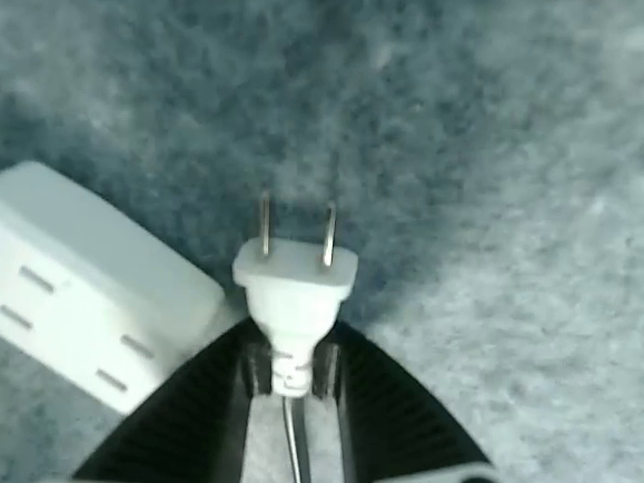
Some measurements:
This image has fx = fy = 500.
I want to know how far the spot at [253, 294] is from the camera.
9.9 cm
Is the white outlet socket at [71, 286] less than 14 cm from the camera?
yep
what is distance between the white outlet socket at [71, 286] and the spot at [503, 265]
8.5 cm
